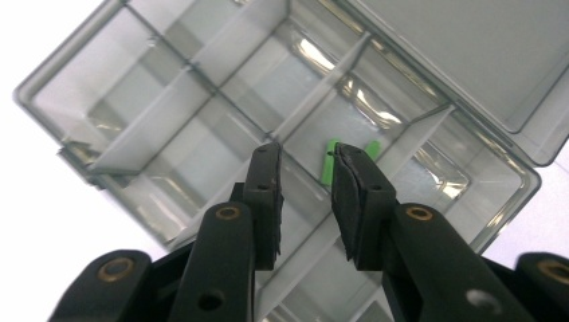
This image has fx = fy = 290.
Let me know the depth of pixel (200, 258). It's 57 mm away.
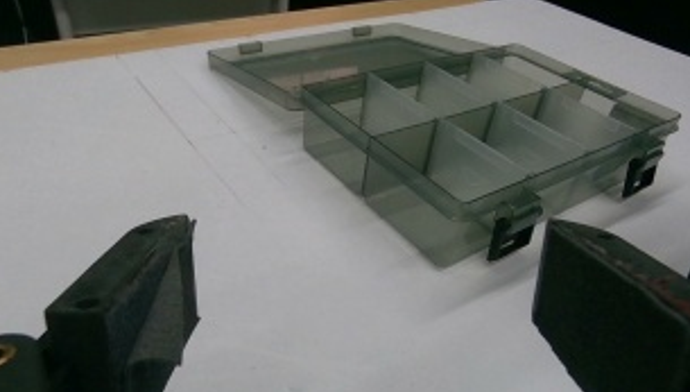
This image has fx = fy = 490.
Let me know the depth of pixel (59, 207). It's 242 mm away.
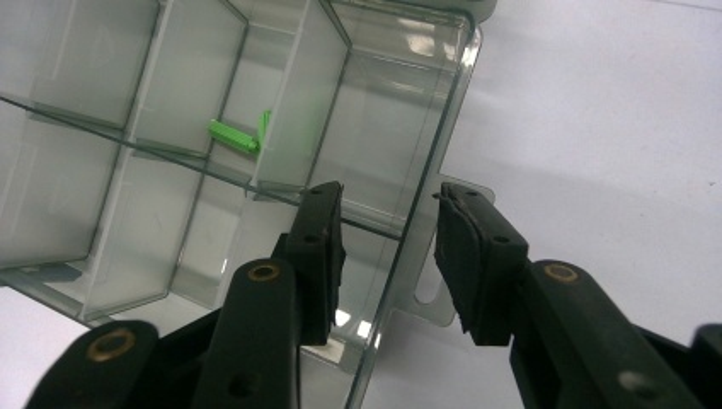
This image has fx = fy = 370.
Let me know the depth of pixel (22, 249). It's 147 mm away.
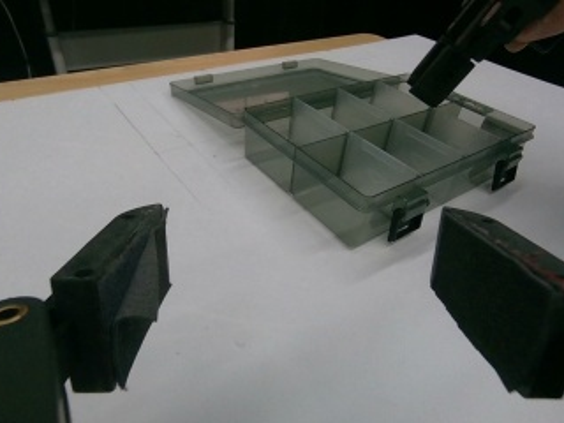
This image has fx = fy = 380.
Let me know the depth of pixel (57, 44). It's 1419 mm away.
